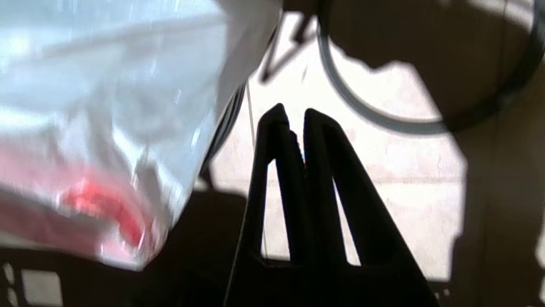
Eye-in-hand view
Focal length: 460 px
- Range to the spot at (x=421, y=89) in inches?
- approximately 22 inches
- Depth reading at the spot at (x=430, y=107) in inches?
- approximately 22 inches
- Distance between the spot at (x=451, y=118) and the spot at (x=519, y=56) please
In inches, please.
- approximately 4 inches
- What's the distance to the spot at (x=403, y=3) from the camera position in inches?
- approximately 21 inches
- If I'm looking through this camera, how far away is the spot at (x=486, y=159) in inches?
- approximately 23 inches
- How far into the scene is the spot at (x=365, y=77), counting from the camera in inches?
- approximately 22 inches
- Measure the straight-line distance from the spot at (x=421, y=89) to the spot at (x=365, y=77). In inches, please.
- approximately 3 inches
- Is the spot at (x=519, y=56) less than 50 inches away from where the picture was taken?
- yes
